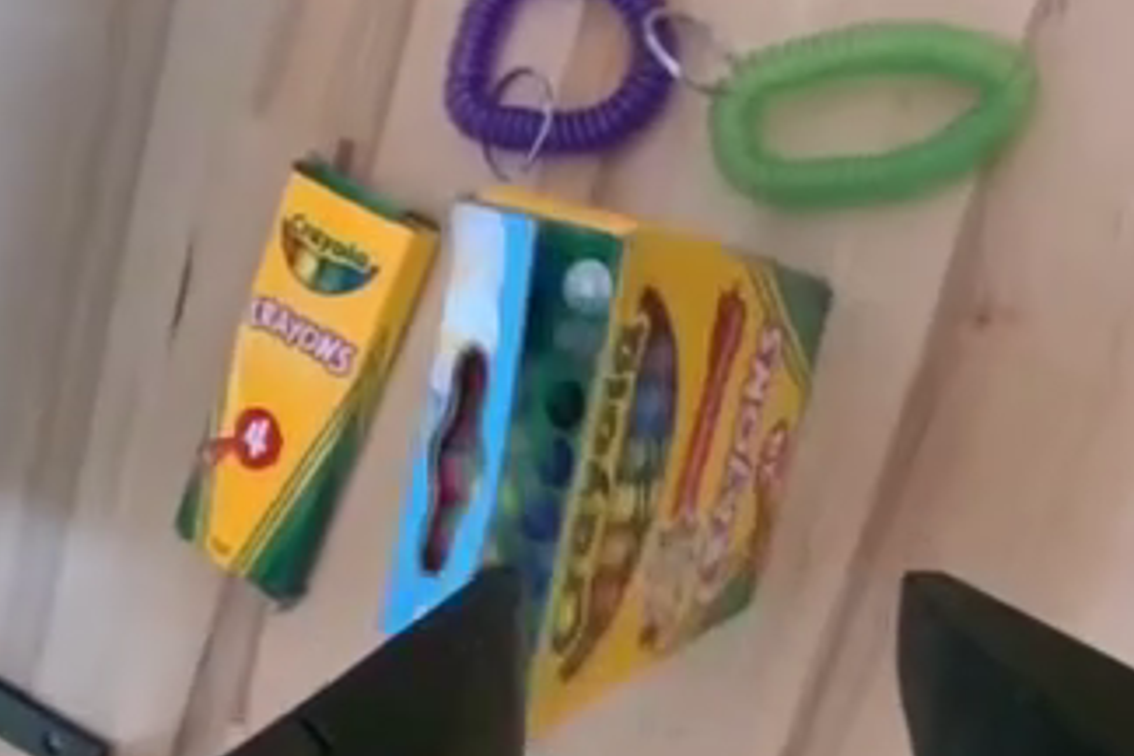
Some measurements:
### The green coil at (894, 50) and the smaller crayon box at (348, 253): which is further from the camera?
the smaller crayon box

